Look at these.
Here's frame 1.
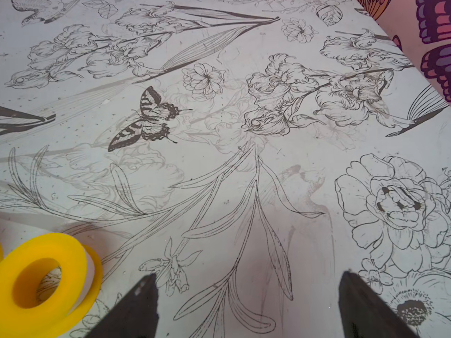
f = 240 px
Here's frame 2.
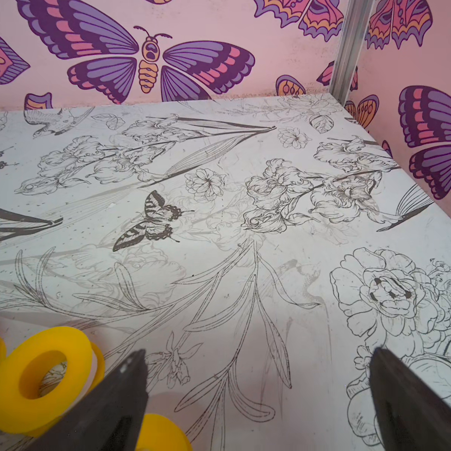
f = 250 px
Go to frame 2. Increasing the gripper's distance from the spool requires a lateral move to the right.
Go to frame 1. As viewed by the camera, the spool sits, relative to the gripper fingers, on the left.
